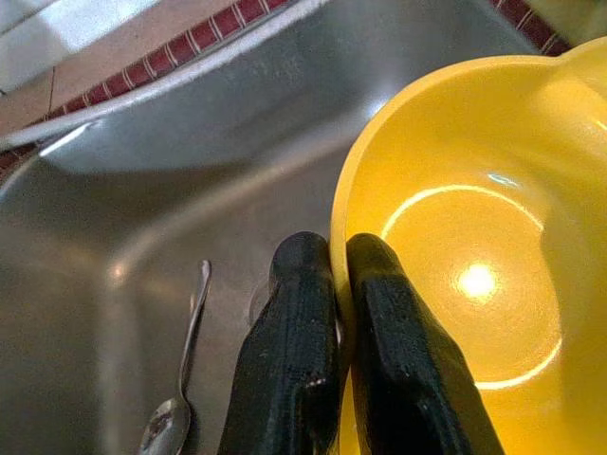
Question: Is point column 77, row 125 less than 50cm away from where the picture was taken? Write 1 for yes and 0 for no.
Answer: 1

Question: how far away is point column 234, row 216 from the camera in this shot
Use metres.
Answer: I'd estimate 0.39m.

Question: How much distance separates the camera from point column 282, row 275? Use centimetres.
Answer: It's roughly 8cm from the lens.

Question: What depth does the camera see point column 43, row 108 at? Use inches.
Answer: Around 12in.

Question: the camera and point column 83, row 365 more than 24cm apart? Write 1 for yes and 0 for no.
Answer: 1

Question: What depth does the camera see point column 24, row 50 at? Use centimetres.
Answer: Somewhere near 32cm.

